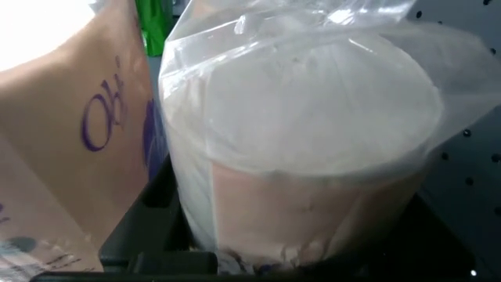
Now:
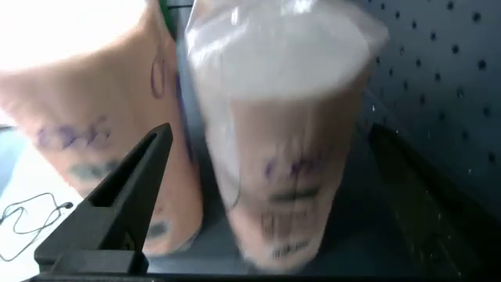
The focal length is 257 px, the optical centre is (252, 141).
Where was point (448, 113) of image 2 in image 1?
[480, 182]
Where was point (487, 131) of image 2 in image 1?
out of view
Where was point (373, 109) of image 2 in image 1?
hidden
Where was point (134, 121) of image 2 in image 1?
[51, 183]
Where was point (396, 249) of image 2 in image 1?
out of view
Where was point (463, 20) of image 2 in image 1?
out of view
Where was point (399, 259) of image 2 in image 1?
out of view
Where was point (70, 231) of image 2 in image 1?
on the gripper
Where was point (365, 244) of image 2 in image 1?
out of view
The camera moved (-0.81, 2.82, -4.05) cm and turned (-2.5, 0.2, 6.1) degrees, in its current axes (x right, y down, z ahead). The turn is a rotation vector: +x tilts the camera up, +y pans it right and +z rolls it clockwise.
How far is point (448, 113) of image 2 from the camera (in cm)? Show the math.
Match in image 1: (480, 182)
Lens distortion: small
With the camera's turn undone = (480, 182) rotated by (2.5, -0.2, -6.1) degrees = (480, 146)
Parallax in y = 146 - 113 = 33 px
Pixels from centre = 146 - 141 = 5 px
Depth = (focal length * move down - pixels from centre * move ahead) / parallax = (257 * 2.82 - 5 * (-4.05)) / 33 = (724.74 - (-20.25)) / 33 = 744.99 / 33 = 22.6 cm
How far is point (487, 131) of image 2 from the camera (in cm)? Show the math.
Match in image 1: out of view, so can't triangulate
Estimated depth ~ 19.7 cm
